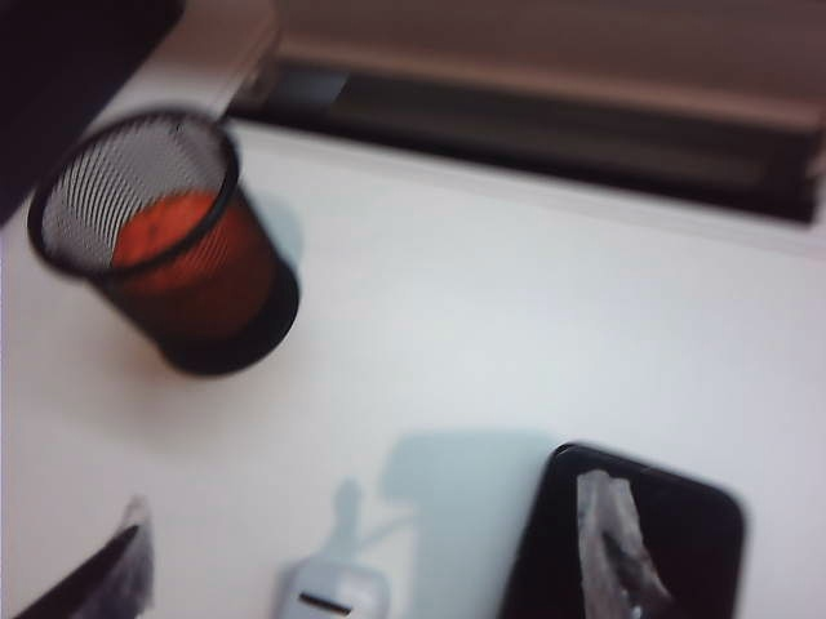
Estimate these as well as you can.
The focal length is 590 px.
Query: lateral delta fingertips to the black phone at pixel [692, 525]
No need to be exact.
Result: right by 114 mm
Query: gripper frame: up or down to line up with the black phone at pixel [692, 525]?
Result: down
